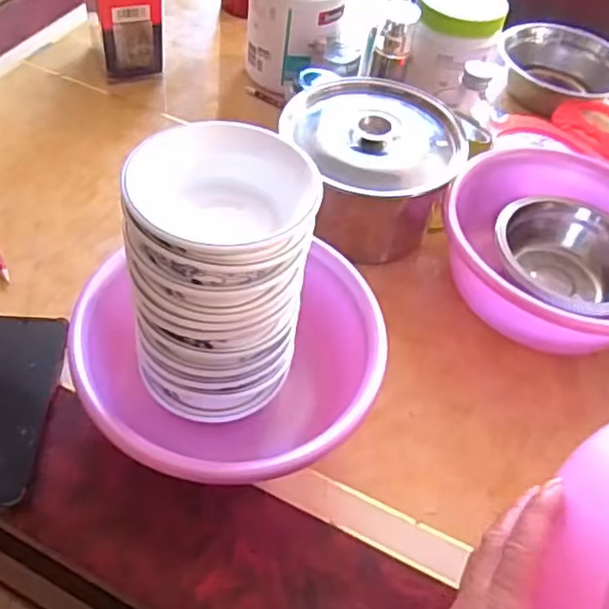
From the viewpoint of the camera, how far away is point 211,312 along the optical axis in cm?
39.1

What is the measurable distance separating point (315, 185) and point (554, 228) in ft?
1.141

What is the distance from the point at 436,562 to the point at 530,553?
13.8cm

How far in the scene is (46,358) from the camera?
520mm

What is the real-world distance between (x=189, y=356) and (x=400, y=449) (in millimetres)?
194

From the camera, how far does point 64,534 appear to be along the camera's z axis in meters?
0.458

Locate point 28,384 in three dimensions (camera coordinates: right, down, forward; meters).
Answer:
(-0.216, 0.062, 0.501)

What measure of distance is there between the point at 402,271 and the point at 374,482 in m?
0.239

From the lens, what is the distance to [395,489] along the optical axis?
50.2 centimetres

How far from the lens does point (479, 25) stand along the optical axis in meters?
0.713

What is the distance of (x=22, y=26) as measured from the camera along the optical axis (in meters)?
0.856

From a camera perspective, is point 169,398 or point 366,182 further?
point 366,182

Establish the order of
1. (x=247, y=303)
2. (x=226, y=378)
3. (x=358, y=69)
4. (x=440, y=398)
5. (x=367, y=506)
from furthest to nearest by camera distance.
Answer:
(x=358, y=69) → (x=440, y=398) → (x=367, y=506) → (x=226, y=378) → (x=247, y=303)

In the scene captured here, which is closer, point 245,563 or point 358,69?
point 245,563

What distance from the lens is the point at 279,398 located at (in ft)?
1.651

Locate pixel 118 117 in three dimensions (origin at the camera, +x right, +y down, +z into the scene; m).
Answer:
(-0.232, -0.233, 0.778)

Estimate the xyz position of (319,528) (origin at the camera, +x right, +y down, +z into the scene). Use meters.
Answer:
(0.010, 0.158, 0.474)

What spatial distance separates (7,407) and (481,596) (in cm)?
35.2

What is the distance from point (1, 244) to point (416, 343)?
1.327 feet

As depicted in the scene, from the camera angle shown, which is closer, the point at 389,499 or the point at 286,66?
the point at 389,499

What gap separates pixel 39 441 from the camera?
0.483 metres

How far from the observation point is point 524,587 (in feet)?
1.094

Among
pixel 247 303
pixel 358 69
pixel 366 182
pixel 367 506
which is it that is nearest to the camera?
pixel 247 303
